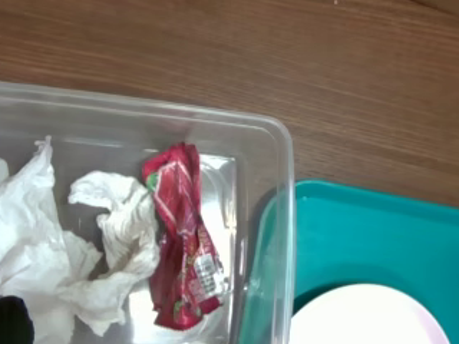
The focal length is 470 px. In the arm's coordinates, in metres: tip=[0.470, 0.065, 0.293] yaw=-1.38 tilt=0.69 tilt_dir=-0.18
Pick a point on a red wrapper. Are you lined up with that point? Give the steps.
Red wrapper: pixel (185, 281)
Where the gripper would land if lowered vertically: (154, 264)
Offset right in the picture ~ 0.023 m
Offset up in the picture ~ -0.014 m
Picture right, in the arm's axes = (cos(yaw), sin(yaw)) = (cos(-1.38), sin(-1.38)) = (0.190, -0.982)
Picture up, in the arm's axes = (-sin(yaw), cos(yaw)) = (0.982, 0.190)
Move = offset right * picture right + offset up * picture up = 0.023 * (0.190, -0.982) + (-0.014) * (0.982, 0.190) = (-0.009, -0.025) m
New position = tip + move = (0.470, 0.065) + (-0.009, -0.025) = (0.461, 0.040) m
Distance to move = sqrt((-0.009)**2 + (-0.025)**2) = 0.027 m
Lined up (within 0.02 m)? 0.027 >= 0.02, so no
